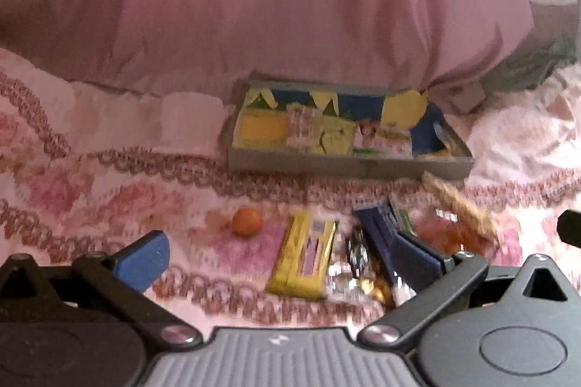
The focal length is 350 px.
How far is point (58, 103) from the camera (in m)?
0.495
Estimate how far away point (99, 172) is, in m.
0.429
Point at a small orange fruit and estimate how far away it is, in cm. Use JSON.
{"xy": [246, 221], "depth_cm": 36.7}
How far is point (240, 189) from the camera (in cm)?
44.0
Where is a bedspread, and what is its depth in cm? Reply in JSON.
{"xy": [18, 157], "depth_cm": 38.9}
